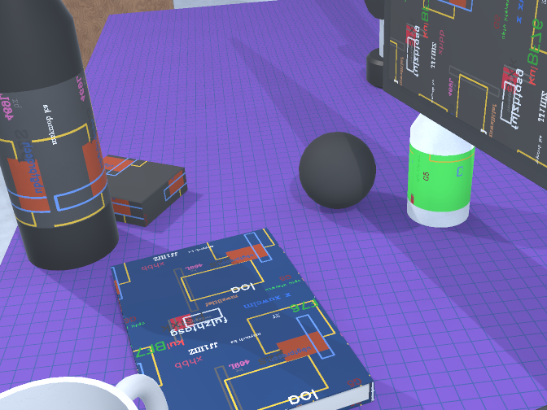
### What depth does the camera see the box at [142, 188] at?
Around 59.5cm.

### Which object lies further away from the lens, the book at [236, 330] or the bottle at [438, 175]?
The bottle.

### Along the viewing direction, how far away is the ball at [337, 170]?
Around 55.1cm.

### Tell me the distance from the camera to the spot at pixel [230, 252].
Around 51.5cm.

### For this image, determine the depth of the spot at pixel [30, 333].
Around 47.2cm.

